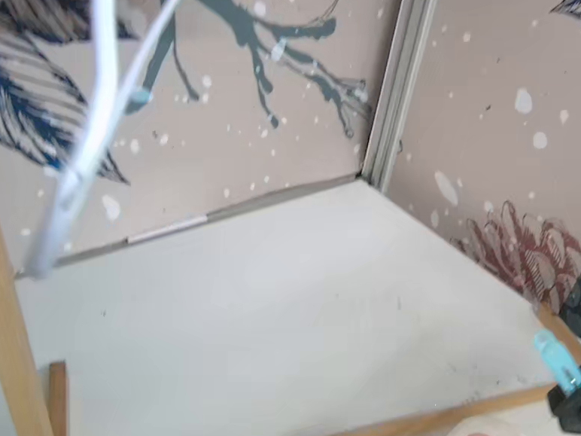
> How far off is the spot at (149, 275) from whoever took this picture? (Unit: centimeters)
65.7 centimeters
> I'd like the distance from the camera to the spot at (101, 267). (Unit: centimeters)
66.0 centimeters
> If I'm looking through this camera, how far away is the spot at (453, 140)? (Unit: centimeters)
85.2 centimeters
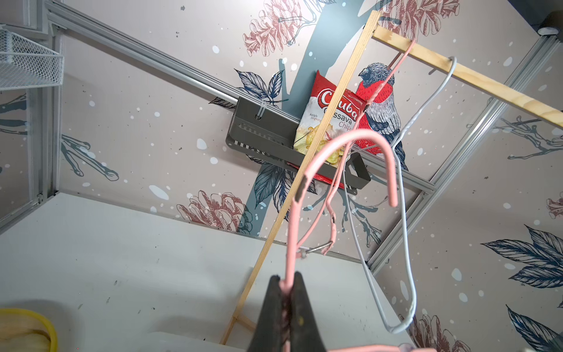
> How far off is the spot at (479, 138) from whoever took this picture? (Unit: centimeters)
69.4 centimeters
> I'd like the distance from the camera to the spot at (151, 123). (Unit: centimeters)
55.2 centimeters
> If I'm looking through this camera, how far away is the spot at (203, 173)? (Unit: centimeters)
64.5 centimeters
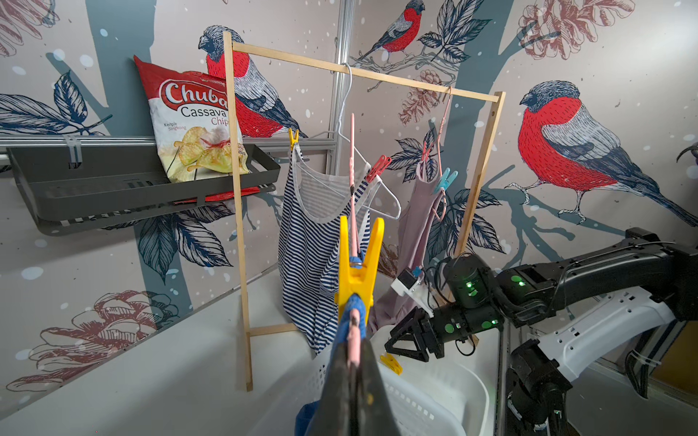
> How far off is the spot at (493, 183) from whoever took this picture? (Unit: centimeters)
73.9 centimeters
> I'd like the distance from the camera to the spot at (301, 252). (Unit: centimeters)
63.9 centimeters
> If I'm looking through this camera, how far away is the spot at (101, 409)? (Unit: centimeters)
43.3 centimeters
